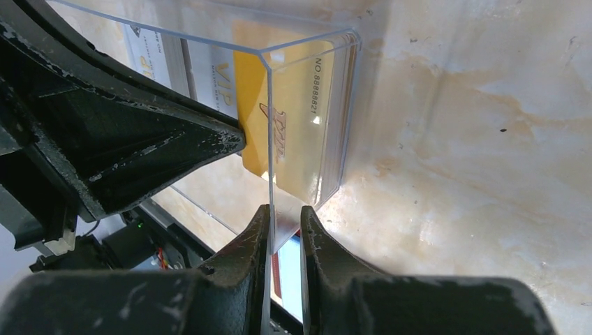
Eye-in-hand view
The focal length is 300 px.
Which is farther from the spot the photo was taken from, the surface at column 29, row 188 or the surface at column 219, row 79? surface at column 219, row 79
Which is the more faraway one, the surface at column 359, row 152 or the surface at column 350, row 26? surface at column 359, row 152
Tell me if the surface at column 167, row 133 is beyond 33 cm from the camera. No
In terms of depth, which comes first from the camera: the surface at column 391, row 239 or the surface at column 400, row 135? surface at column 400, row 135
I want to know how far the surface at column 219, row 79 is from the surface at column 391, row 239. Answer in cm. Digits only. 13.9
